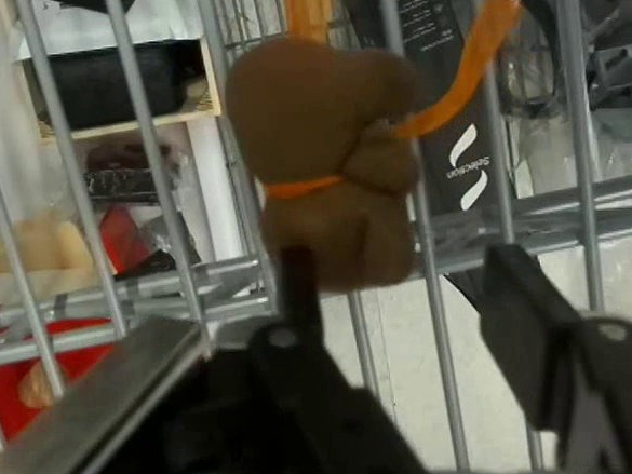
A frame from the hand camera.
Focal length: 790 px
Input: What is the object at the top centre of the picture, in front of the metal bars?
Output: It is a brown plush toy with an orange ribbon.
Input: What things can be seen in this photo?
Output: A brown plush toy with an orange ribbon, a grey wire rack, a black package with white writing, some assorted items behind the bars, and dark gripper parts at the bottom.
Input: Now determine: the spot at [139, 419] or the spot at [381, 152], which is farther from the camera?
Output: the spot at [381, 152]
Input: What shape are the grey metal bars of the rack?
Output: Long, thin and straight
